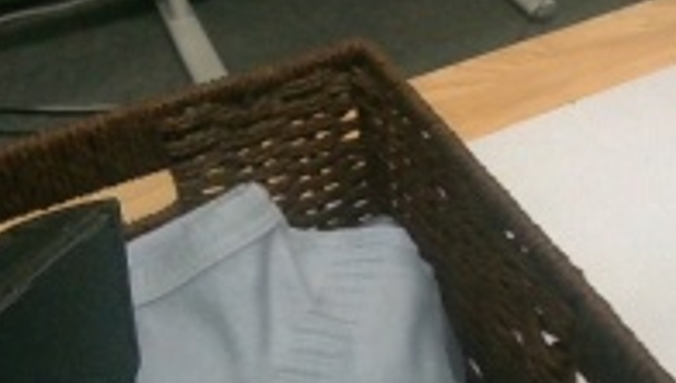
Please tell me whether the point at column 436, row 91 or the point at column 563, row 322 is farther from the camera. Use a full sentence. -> Of the point at column 436, row 91 and the point at column 563, row 322, the one with the larger depth is the point at column 436, row 91.
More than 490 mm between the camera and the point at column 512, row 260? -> no
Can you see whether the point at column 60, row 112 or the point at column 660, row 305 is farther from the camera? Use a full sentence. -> Comparing how far the point at column 60, row 112 and the point at column 660, row 305 are from the camera, the farther is the point at column 60, row 112.
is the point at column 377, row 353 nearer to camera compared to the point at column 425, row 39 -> yes
